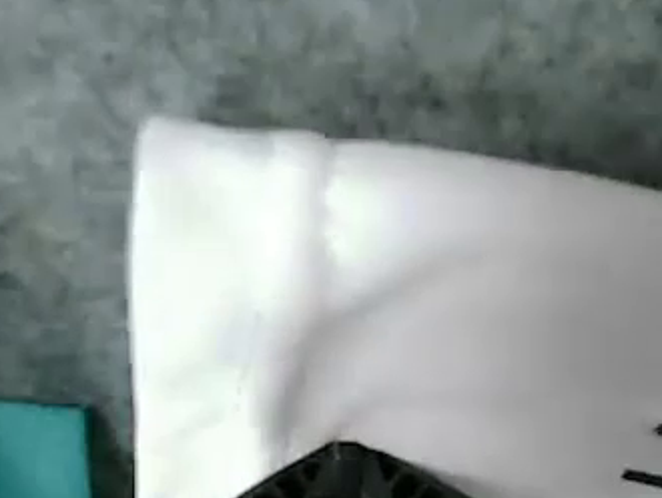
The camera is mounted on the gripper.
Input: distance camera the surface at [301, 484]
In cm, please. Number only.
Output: 11.5
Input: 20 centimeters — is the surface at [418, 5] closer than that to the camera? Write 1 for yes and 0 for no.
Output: 1
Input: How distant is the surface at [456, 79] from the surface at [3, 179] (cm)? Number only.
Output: 5.0
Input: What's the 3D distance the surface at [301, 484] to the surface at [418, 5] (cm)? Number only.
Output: 6.0
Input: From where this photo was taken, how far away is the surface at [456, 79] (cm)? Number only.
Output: 9.5
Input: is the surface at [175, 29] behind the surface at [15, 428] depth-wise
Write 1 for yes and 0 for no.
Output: 0
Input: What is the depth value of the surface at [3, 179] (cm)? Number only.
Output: 10.3
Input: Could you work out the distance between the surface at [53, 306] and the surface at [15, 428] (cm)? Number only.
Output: 2.0
